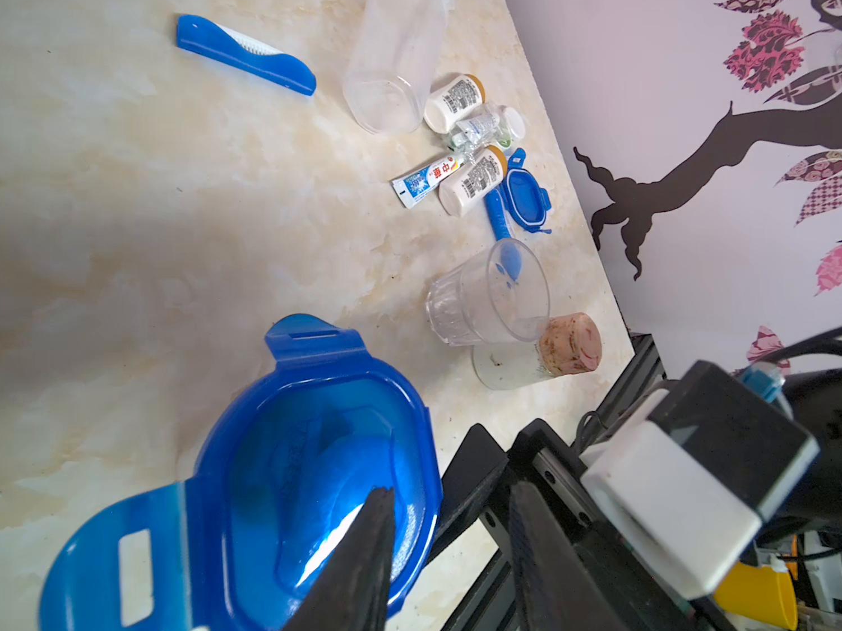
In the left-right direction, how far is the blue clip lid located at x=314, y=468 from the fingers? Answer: left by 4.2 cm
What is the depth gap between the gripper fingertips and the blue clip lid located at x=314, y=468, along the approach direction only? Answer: 1.9 cm
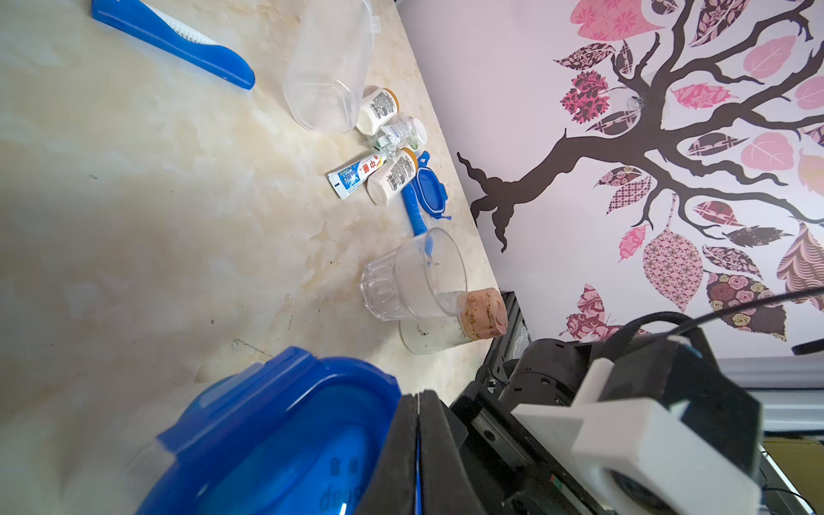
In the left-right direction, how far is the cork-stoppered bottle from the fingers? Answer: right by 7.0 cm
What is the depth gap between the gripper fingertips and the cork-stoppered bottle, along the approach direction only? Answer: 17.3 cm
